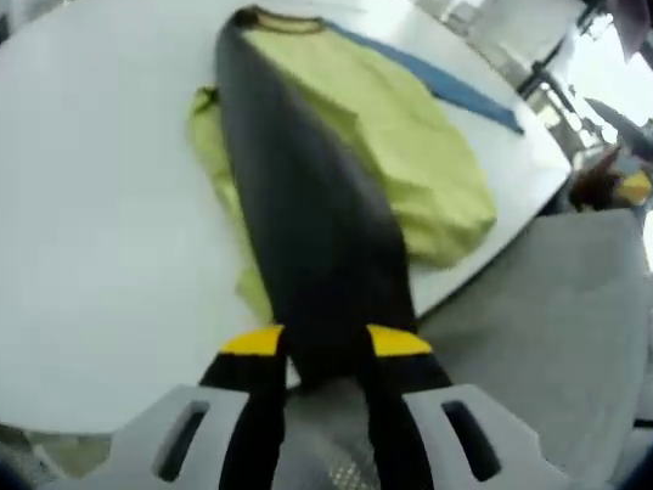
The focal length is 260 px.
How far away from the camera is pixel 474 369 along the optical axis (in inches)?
6.89

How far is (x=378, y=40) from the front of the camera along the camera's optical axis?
1.129 ft

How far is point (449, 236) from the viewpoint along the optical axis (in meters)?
0.18

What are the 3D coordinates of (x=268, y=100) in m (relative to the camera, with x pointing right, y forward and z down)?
(-0.045, 0.172, -0.109)

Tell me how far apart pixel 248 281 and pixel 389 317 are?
87 mm

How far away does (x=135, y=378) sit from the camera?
10.8 cm

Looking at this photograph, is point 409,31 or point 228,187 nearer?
point 228,187

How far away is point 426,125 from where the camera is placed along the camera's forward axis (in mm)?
253

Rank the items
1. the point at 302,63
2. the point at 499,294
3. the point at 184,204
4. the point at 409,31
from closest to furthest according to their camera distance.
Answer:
the point at 184,204
the point at 499,294
the point at 302,63
the point at 409,31

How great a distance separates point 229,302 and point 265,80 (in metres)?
0.17

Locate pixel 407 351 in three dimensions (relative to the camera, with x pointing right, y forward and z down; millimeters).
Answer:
(31, 89, 41)

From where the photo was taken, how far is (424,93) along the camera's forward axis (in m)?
0.27

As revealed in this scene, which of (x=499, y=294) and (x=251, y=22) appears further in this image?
(x=251, y=22)

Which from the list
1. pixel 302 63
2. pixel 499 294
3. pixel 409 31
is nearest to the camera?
pixel 499 294

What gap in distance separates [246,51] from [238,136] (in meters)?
0.13

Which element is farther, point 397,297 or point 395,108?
point 395,108

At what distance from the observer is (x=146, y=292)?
0.423 feet

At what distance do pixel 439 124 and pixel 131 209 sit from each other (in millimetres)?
312

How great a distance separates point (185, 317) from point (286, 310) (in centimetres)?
6.1

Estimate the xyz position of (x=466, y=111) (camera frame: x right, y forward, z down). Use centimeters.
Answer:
(22.7, 33.1, -20.8)

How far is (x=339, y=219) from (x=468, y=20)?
4.64 metres

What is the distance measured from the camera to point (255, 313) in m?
0.14

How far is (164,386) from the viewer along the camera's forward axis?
0.371 feet
